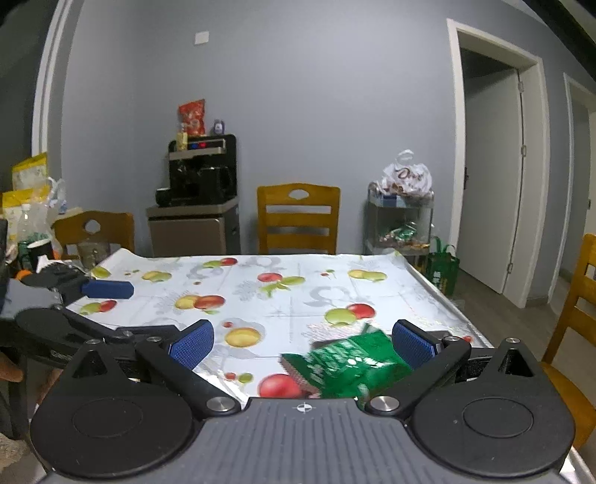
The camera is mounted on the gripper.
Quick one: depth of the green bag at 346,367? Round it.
0.2 meters
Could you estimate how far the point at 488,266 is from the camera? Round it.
2.2 meters
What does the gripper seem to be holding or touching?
Possibly the green packet between its fingers, though contact isn't clear.
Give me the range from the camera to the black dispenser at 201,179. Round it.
1.4 meters
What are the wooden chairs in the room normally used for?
They are normally used for sitting on.
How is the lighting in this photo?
The room is softly and somewhat dimly lit, but the main objects are still easy to see.
